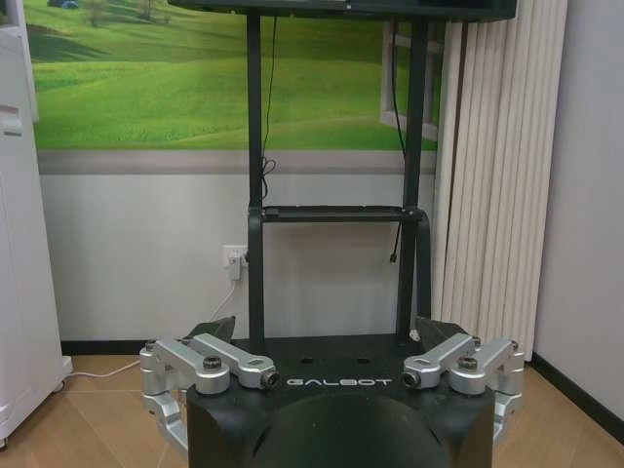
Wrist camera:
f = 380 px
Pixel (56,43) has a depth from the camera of 1.24m.
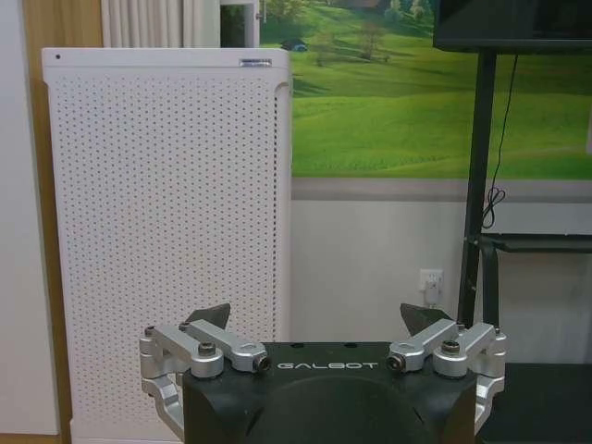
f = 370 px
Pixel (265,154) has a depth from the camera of 0.82m.
